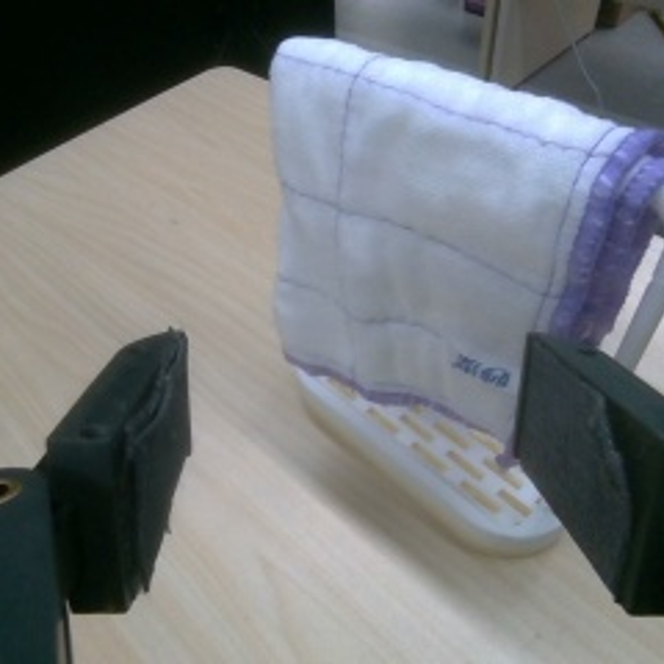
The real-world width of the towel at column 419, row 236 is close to 12.5 cm.
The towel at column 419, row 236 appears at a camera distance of 20.3 cm.
